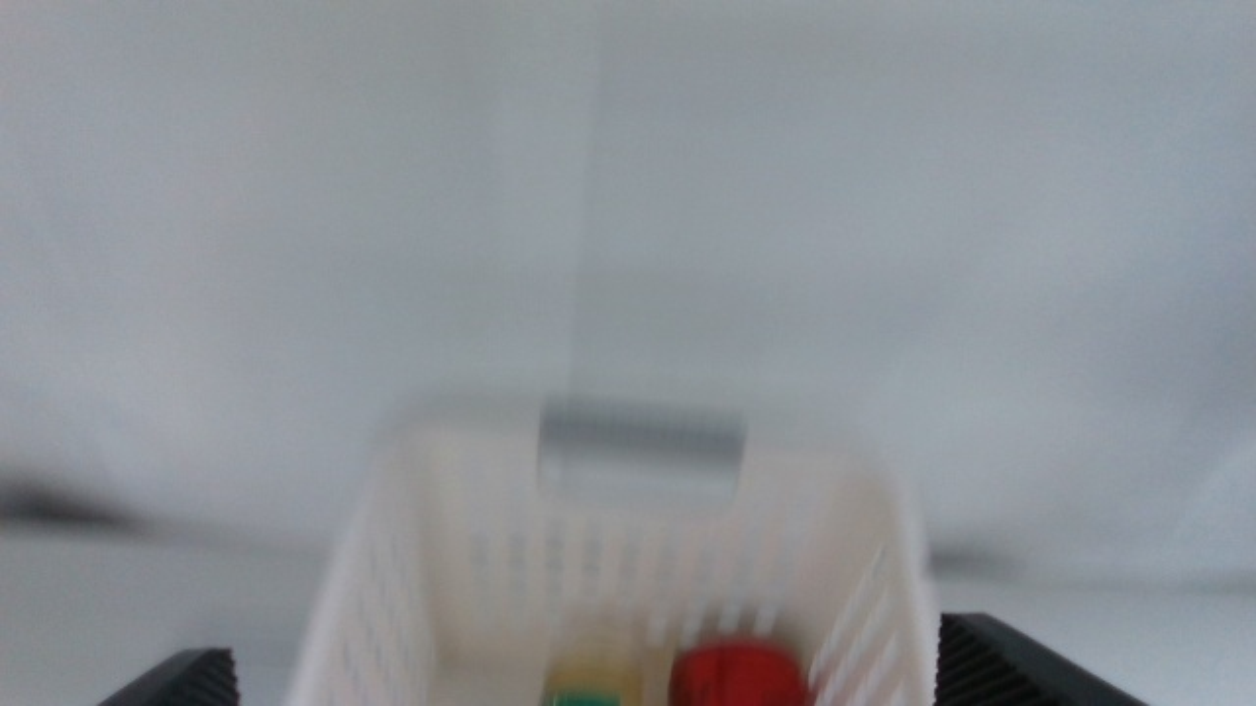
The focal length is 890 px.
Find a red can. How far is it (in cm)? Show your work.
Pixel: (744, 675)
Endpoints: (672, 670), (801, 670)
Span in the image = 801 - 672 = 129 px
True span ≈ 5.7 cm
Distance = focal length · true span / span in the image = 890 · 5.7 / 129 = 39.3 cm
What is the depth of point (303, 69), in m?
0.239
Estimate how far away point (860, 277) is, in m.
0.294
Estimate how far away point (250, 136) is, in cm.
25.6
